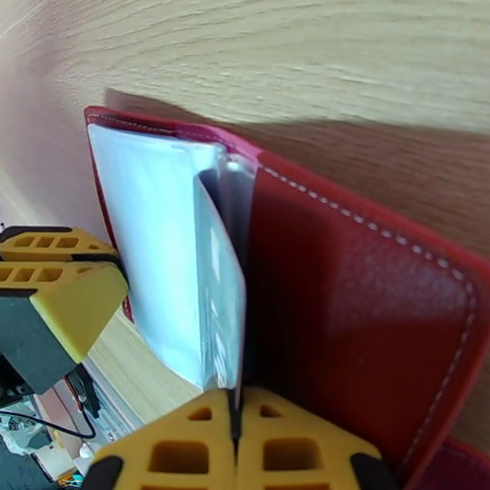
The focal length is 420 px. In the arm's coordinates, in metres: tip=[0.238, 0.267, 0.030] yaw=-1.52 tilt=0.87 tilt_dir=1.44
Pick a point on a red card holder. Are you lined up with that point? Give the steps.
Red card holder: at (375, 315)
Spot straight below the gripper: (285, 380)
Gap right in the image: about 0.021 m
Gap up in the image: about 0.031 m
Image right, in the arm's axes = (cos(yaw), sin(yaw)) = (cos(-1.52), sin(-1.52)) = (0.051, -0.999)
Image up, in the arm's axes = (-sin(yaw), cos(yaw)) = (0.999, 0.051)
Move = gap right * image right + gap up * image up = 0.021 * (0.051, -0.999) + 0.031 * (0.999, 0.051) = (0.032, -0.019) m
Goal = tip + move = (0.238, 0.267) + (0.032, -0.019) = (0.270, 0.248) m
Distance to move = sqrt(0.032^2 + (-0.019)^2) = 0.037 m
Lined up (within 0.02 m)? 0.037 >= 0.02, so no
